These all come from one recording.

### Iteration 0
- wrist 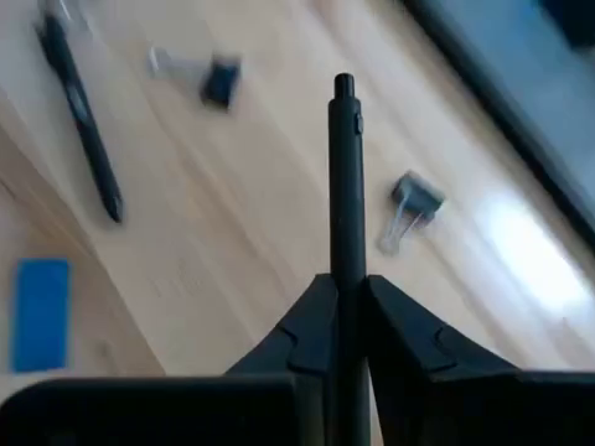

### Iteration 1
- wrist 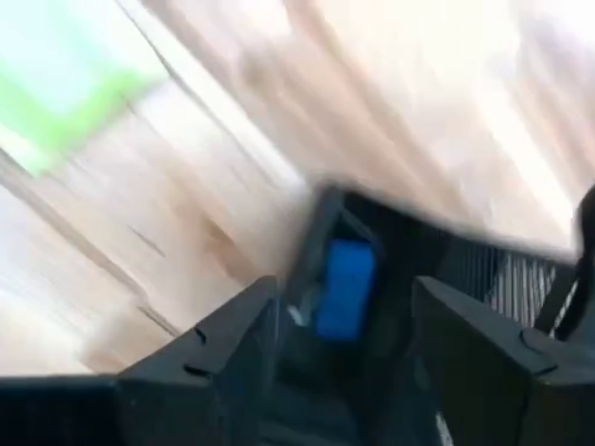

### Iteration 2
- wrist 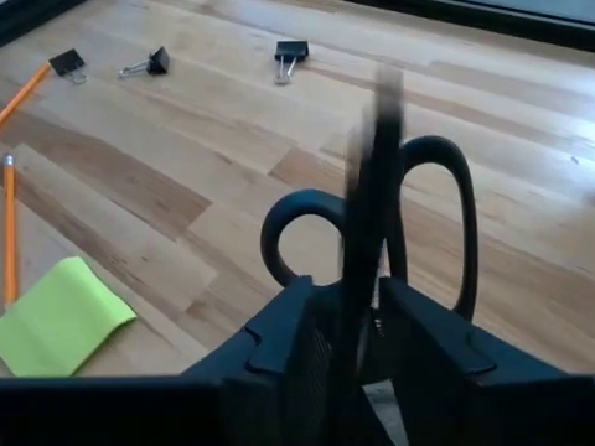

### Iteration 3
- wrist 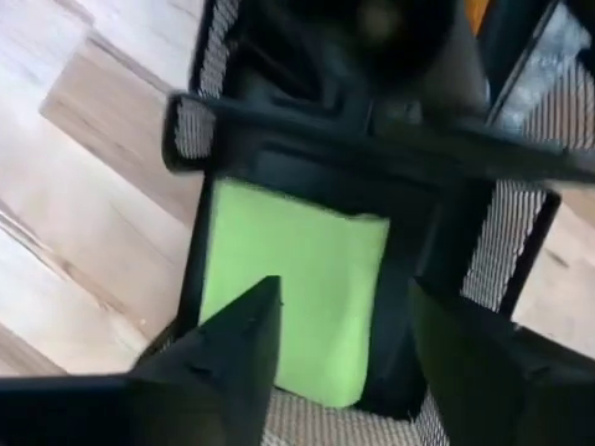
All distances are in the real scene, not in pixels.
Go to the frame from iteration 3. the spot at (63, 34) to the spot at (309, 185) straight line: 0.11 m
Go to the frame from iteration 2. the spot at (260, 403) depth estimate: 0.05 m
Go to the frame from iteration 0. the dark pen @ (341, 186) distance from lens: 0.11 m
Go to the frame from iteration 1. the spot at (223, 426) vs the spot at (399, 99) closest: The spot at (223, 426)
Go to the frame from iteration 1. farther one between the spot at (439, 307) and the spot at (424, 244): The spot at (424, 244)
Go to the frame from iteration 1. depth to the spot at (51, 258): 0.18 m
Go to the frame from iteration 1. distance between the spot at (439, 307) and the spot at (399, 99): 0.13 m
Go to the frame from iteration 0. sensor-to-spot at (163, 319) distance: 0.21 m
